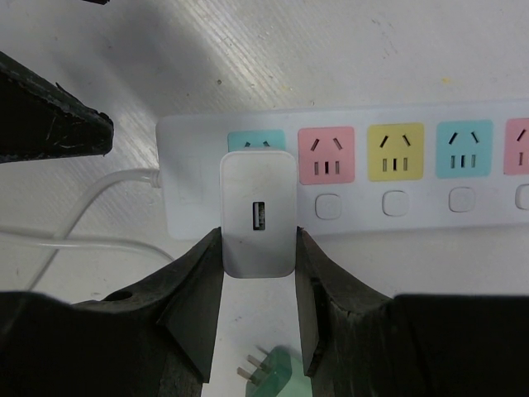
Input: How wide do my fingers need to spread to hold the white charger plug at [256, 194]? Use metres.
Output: Just about 0.031m.
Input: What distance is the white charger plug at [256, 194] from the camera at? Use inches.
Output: The camera is 5.3in from the white charger plug at [256, 194].
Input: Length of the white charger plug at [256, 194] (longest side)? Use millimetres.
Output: Roughly 53mm at its longest.
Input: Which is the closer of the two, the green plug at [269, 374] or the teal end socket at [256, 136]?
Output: I'd say the teal end socket.
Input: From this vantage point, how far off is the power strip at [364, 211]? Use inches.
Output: That's 8.0in.
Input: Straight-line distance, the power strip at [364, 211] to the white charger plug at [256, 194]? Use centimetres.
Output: They're about 9.4cm apart.
